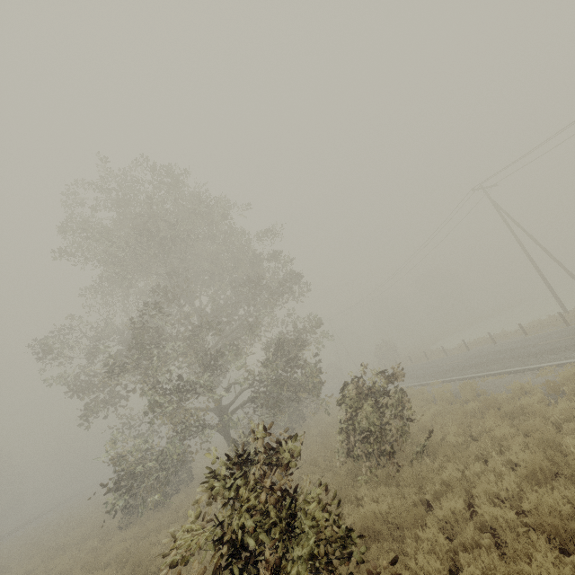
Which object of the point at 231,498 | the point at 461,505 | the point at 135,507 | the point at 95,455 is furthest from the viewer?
the point at 95,455

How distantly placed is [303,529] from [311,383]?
1093cm

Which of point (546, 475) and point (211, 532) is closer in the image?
point (211, 532)

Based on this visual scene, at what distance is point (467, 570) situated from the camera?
14.1 feet

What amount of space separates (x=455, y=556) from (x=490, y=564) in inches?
33.0

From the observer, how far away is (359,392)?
948 centimetres

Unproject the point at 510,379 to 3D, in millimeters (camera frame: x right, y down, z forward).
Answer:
(9822, 4051, 12648)

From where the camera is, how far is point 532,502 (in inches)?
188

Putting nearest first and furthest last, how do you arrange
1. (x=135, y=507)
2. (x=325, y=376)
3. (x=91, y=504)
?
1. (x=135, y=507)
2. (x=91, y=504)
3. (x=325, y=376)

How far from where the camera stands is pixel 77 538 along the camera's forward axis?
672 inches

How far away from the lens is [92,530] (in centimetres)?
1725

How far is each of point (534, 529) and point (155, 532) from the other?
13.6 meters

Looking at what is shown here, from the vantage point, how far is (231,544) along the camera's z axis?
3900mm

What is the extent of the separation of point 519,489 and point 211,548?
5879 millimetres

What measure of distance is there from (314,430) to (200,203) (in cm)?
1506

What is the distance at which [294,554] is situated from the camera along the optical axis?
3.50 meters

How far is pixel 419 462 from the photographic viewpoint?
28.1 feet

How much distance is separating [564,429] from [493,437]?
1707 mm

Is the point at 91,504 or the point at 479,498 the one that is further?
the point at 91,504

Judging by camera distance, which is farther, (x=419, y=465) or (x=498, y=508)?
(x=419, y=465)

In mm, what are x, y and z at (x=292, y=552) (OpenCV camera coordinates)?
(66, 3557, 3852)
